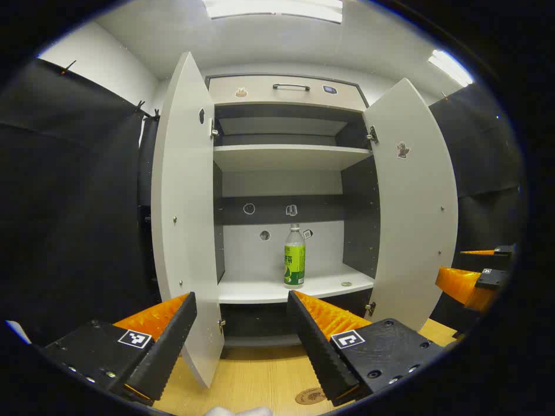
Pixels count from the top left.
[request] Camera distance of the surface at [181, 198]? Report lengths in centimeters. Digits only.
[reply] 24.3
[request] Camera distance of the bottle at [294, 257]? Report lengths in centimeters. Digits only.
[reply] 50.8
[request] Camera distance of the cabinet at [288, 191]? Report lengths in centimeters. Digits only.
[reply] 72.2
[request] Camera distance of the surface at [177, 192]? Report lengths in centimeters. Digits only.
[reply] 23.2
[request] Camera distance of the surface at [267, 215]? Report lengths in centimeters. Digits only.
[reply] 70.3
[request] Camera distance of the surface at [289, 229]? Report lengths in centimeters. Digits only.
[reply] 71.5
